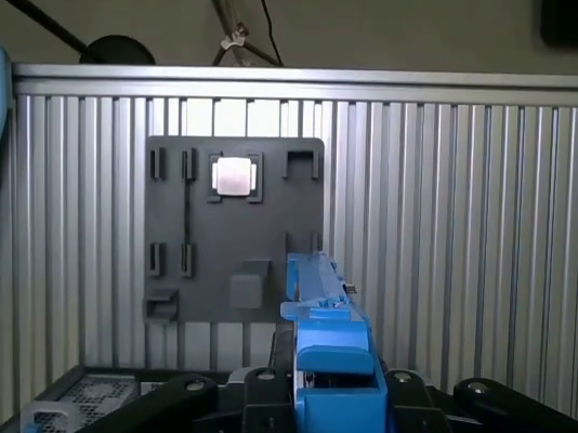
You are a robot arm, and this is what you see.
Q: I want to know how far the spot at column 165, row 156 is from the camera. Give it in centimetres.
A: 48.8 centimetres
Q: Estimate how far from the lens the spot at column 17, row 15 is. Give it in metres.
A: 1.284 metres
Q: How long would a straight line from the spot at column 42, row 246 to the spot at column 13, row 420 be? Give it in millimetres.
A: 197 millimetres
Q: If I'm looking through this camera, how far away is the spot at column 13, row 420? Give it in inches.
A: 14.7 inches
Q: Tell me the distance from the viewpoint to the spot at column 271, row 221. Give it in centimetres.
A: 49.3 centimetres
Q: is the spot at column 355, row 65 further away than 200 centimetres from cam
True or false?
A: false
